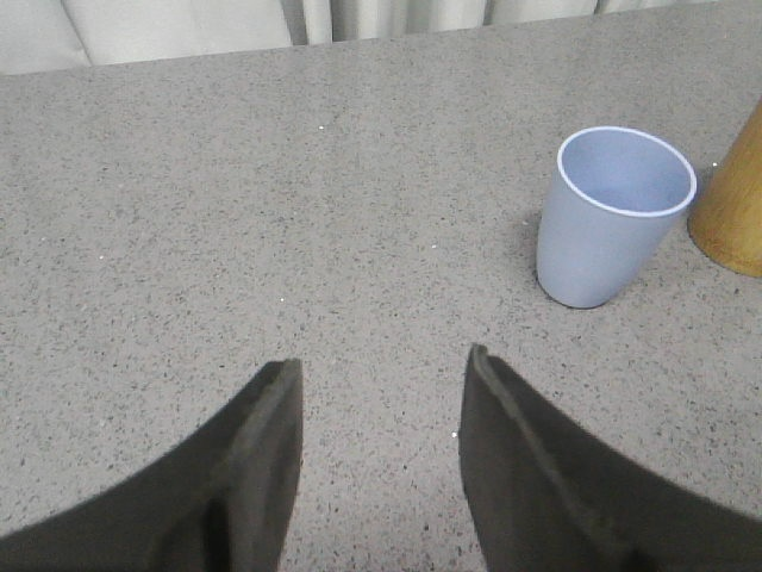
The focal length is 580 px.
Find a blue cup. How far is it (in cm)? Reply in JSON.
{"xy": [614, 217], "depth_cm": 31.5}
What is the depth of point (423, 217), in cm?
45.6
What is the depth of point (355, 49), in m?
0.61
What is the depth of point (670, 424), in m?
0.35
